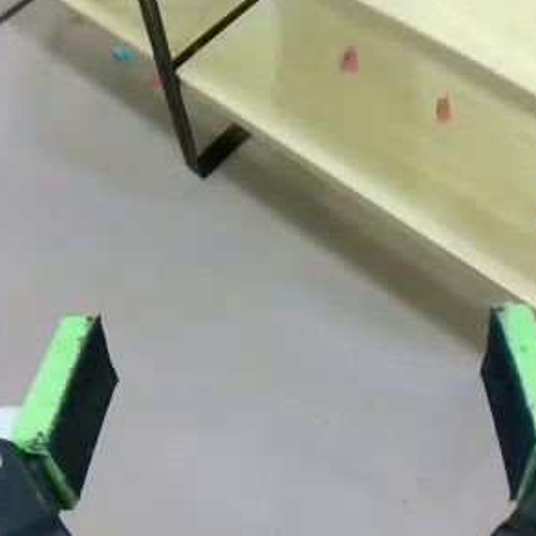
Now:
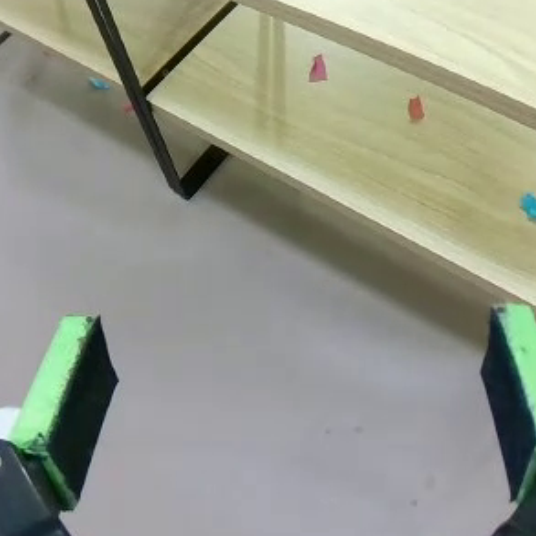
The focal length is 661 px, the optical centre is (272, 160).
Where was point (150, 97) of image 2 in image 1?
[180, 72]
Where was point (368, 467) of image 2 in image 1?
[361, 460]
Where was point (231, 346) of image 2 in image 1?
[235, 328]
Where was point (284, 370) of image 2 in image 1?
[286, 356]
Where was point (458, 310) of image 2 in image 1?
[464, 313]
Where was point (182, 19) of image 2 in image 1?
out of view
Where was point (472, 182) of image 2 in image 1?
[494, 186]
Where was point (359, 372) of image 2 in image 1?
[360, 365]
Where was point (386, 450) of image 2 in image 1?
[381, 446]
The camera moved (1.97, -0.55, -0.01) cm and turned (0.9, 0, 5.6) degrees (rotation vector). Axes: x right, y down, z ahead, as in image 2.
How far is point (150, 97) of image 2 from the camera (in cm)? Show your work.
Same point in image 1: (180, 72)
Lens distortion: small
Corrected for the turn = (180, 72) rotated by (-0.9, 0, -5.6) degrees = (173, 92)
Disparity in x = 173 - 150 = 23 px
Pixels from centre = 173 - 272 = -99 px
Depth = (focal length · move right - pixels from centre · move ahead) / disparity = (661 · 1.97 - (-99) · (-0.01)) / 23 = (1302.17 - 0.99) / 23 = 1301.18 / 23 = 56.6 cm
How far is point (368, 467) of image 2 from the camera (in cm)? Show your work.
Same point in image 1: (361, 460)
Lens distortion: too large to triangulate
Estimated depth ≈ 51.4 cm
